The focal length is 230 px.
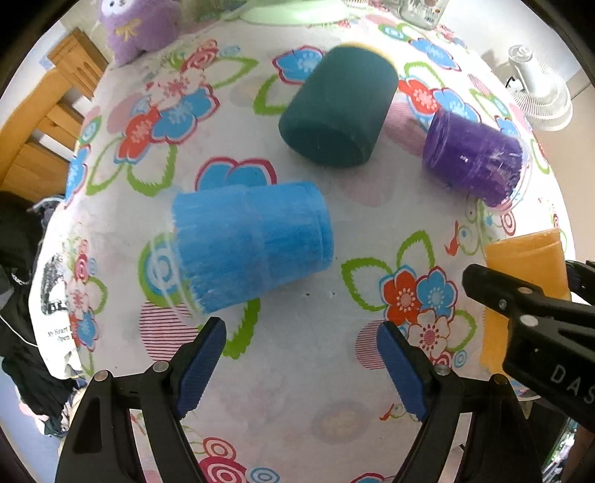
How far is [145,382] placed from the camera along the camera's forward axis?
0.060m

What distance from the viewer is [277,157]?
16.3 cm

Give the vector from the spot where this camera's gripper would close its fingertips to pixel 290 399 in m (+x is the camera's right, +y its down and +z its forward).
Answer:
(-0.006, 0.068, 0.014)

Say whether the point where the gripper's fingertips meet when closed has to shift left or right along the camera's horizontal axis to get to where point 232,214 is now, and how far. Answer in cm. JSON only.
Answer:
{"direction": "left", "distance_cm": 2.9}

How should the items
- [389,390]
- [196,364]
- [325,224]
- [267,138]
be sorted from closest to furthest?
[196,364]
[325,224]
[389,390]
[267,138]

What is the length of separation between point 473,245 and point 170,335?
0.260 metres

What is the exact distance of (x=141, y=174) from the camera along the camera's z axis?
0.162m

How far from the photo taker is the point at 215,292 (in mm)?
95

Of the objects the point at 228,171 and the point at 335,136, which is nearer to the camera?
the point at 335,136

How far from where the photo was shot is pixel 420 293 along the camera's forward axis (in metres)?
0.153

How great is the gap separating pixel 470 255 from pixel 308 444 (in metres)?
0.208

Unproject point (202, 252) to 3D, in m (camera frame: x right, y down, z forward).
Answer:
(-0.039, -0.003, 0.088)

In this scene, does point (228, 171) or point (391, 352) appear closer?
point (391, 352)

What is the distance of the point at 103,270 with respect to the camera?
0.152 m

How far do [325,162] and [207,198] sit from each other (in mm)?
90

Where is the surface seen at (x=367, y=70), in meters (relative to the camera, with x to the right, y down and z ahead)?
(0.049, -0.134, 0.116)

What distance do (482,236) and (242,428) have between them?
26.4 cm

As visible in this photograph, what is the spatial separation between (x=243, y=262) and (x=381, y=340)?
8.0cm

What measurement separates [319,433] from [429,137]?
249mm

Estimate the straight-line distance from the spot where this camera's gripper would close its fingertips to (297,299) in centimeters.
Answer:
2.3

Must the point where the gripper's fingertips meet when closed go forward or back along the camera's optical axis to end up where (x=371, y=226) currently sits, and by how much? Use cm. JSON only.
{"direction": "forward", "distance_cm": 2.7}

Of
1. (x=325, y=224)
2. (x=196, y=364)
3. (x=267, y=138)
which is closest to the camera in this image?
(x=196, y=364)

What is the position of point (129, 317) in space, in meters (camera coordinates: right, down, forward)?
(-0.142, 0.049, 0.148)

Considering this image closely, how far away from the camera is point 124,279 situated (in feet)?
0.497

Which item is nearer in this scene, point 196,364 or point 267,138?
point 196,364

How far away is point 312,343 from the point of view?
0.489 feet

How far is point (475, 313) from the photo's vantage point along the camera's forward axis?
15.1 cm
